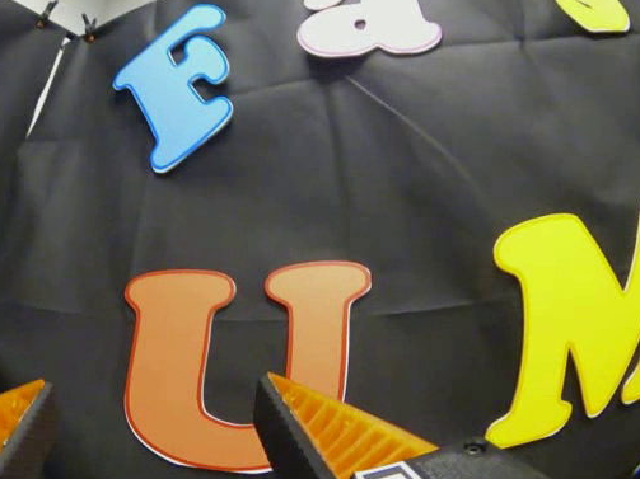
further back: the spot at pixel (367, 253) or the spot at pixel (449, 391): The spot at pixel (367, 253)
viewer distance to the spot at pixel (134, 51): 65.8 cm
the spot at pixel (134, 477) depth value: 37.2 cm
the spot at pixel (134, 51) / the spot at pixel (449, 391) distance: 82.8 cm
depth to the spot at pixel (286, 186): 51.4 cm
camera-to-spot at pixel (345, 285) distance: 45.0 cm
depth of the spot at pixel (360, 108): 51.4 cm
